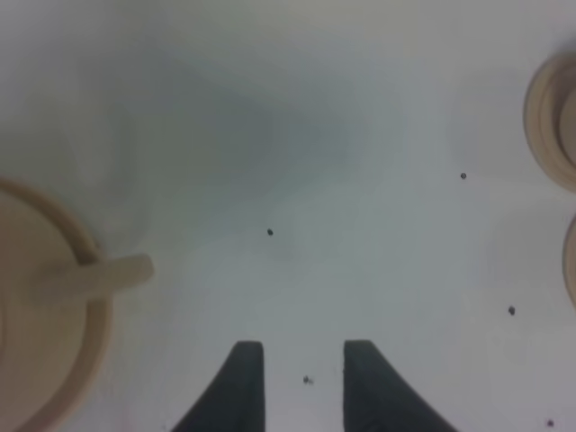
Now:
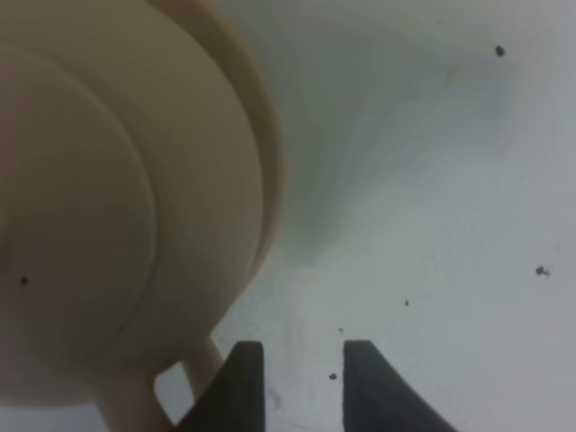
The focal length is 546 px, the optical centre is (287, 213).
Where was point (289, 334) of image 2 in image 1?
[126, 411]
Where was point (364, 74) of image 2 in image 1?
[184, 228]
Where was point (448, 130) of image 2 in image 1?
[239, 265]
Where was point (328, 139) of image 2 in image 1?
[160, 268]
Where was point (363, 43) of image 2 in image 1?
[184, 210]
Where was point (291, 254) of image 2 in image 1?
[130, 348]
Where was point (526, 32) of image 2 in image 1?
[283, 207]
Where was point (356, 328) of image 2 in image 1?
[177, 405]
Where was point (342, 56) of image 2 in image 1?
[170, 216]
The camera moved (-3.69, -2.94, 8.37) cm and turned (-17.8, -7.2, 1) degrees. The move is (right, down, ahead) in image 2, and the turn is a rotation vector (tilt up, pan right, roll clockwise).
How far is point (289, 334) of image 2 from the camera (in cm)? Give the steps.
Match in image 1: (126, 411)
Lens distortion: small
With the camera's turn undone = (126, 411) rotated by (17.8, 7.2, -1) degrees = (208, 232)
Shift in y = 232 - 334 = -102 px
Pixels from centre = 232 - 213 = 19 px
Depth = (focal length × move down - pixels from centre × move ahead) / shift = (546 × (-2.94) - 19 × 8.37) / (-102) = (-1605.24 - 159.03) / (-102) = -1764.27 / (-102) = 17.3 cm
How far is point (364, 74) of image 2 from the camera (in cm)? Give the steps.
Match in image 1: (184, 228)
Lens distortion: small
With the camera's turn undone = (184, 228) rotated by (17.8, 7.2, -1) degrees = (250, 56)
Shift in x = 250 - 364 = -114 px
Pixels from centre = 250 - 287 = -37 px
Depth = (focal length × move right - pixels from centre × move ahead) / shift = (546 × (-3.69) - (-37) × 8.37) / (-114) = (-2014.74 - (-309.69)) / (-114) = -1705.05 / (-114) = 15.0 cm
